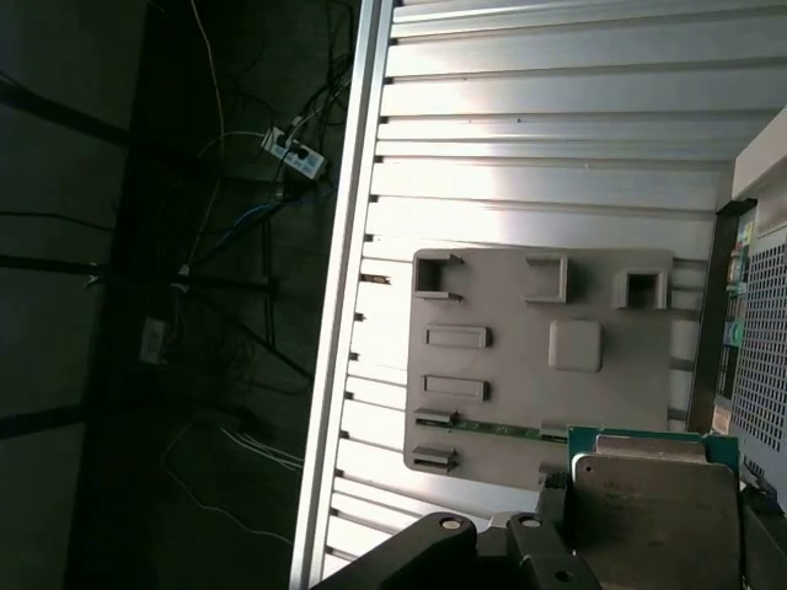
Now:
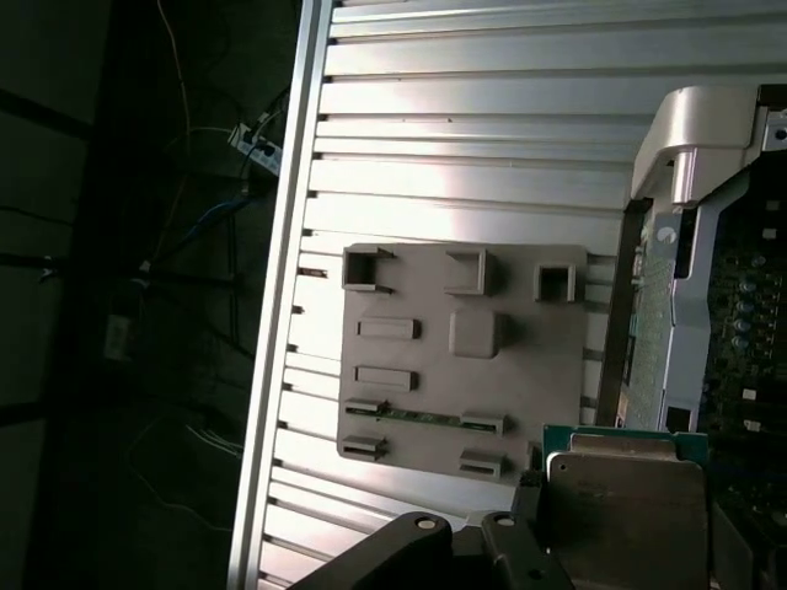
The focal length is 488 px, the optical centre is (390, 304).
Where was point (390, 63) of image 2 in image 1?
[455, 62]
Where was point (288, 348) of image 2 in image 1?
[350, 356]
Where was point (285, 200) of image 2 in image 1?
[346, 205]
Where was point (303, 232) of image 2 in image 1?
[364, 238]
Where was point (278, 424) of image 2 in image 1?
[340, 434]
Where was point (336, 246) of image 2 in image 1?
[399, 252]
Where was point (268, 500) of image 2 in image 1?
[330, 512]
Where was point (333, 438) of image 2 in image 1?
[400, 449]
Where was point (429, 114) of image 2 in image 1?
[498, 115]
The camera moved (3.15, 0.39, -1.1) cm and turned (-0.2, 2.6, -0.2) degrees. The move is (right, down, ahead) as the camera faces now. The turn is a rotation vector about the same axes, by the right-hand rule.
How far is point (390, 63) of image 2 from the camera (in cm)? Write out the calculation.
In image 1: (455, 62)
Lens distortion: small
Without the rotation = (455, 62) rotated by (0.2, -2.6, 0.2) degrees = (434, 61)
Disparity in x = 434 - 390 = 44 px
Pixels from centre = 434 - 390 = 44 px
Depth = (focal length · move right - pixels from centre · move ahead) / disparity = (488 · 3.15 - 44 · (-1.1)) / 44 = (1537.2 - (-48.4)) / 44 = 1585.6 / 44 = 36.0 cm
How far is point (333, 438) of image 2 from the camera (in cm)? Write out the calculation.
In image 1: (400, 449)
Lens distortion: small
Without the rotation = (400, 449) rotated by (0.2, -2.6, 0.2) degrees = (377, 447)
Disparity in x = 377 - 333 = 44 px
Pixels from centre = 377 - 390 = -13 px
Depth = (focal length · move right - pixels from centre · move ahead) / disparity = (488 · 3.15 - (-13) · (-1.1)) / 44 = (1537.2 - 14.3) / 44 = 1522.9 / 44 = 34.6 cm
